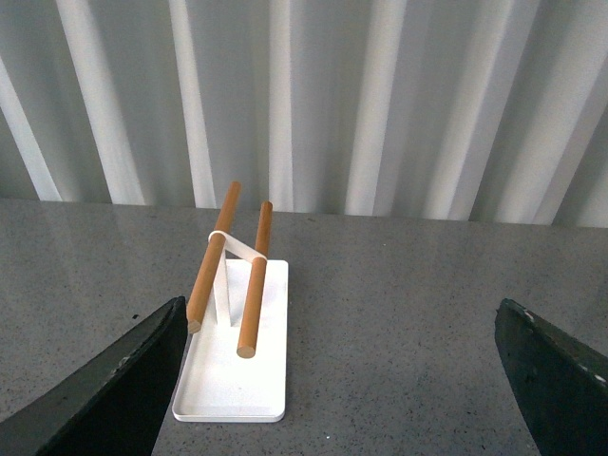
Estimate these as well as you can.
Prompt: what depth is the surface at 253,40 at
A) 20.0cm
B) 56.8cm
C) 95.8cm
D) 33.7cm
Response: B

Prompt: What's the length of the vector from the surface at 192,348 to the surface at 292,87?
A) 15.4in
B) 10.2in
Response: A

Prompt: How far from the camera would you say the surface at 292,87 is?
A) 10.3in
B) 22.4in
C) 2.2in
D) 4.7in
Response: B

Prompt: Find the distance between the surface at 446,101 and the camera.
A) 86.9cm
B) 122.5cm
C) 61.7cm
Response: C

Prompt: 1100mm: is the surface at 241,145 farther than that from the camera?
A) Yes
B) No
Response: B

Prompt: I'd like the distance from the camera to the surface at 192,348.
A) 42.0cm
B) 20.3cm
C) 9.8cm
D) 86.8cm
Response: A

